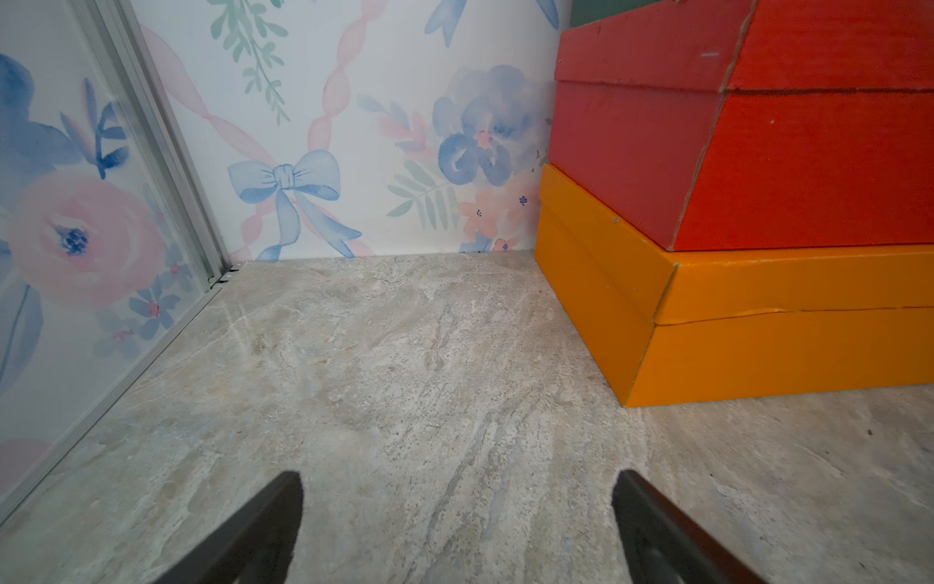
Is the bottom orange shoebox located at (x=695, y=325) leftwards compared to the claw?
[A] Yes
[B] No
[B]
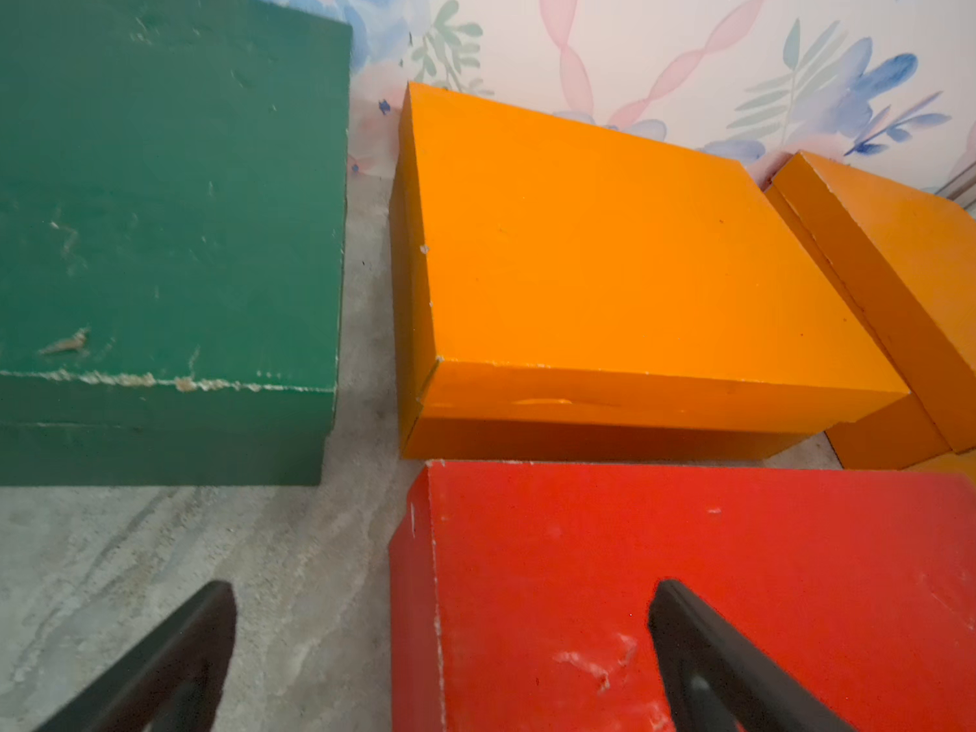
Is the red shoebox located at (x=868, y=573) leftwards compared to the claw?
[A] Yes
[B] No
[B]
